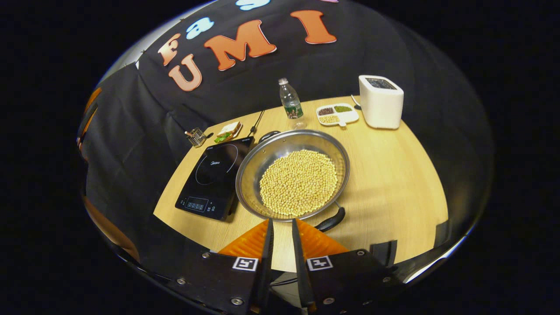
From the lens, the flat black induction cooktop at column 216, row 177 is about 15.6 in away.
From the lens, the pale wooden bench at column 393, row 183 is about 9.7 in away.
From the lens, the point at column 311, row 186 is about 12.0 in away.
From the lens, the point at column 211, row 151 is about 20.5 in away.
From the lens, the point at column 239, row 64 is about 22.5 in away.
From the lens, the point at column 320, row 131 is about 13.6 in away.
